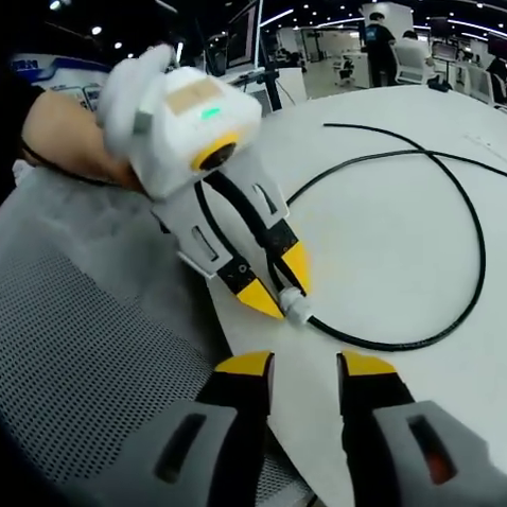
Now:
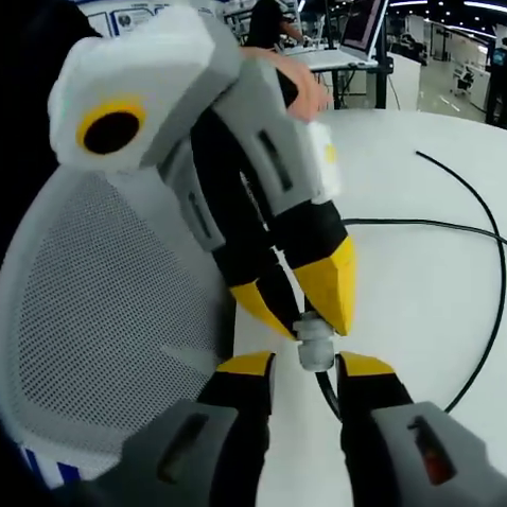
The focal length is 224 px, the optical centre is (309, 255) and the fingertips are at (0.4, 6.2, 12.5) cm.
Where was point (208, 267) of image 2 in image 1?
[171, 302]
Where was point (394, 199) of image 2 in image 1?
[319, 162]
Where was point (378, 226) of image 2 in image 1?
[313, 187]
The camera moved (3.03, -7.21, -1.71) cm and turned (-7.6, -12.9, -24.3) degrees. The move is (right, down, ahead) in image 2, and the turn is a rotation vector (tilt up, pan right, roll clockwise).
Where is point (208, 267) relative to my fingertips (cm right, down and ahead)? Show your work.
Same point in image 1: (171, 302)
Lens distortion: too large to triangulate
Depth by eye ≈ 27.1 cm
Right of the camera ≈ -13.1 cm
Down from the camera ≈ 1.5 cm
Offset = (right, down, depth) - fingertips = (-13.1, 1.5, 27.1) - (0.4, 6.2, 12.5) = (-13.5, -4.7, 14.6) cm
Between the fingers? no
